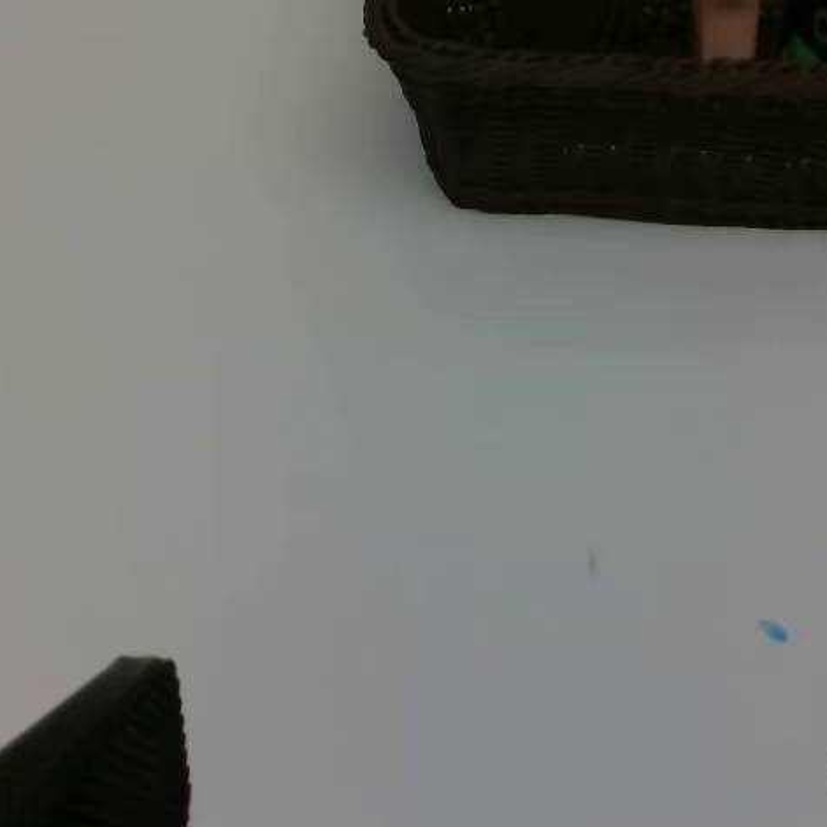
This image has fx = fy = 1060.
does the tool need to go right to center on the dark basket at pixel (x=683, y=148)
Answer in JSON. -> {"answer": true}
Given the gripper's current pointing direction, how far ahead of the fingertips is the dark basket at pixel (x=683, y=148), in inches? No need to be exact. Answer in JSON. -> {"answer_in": 15}
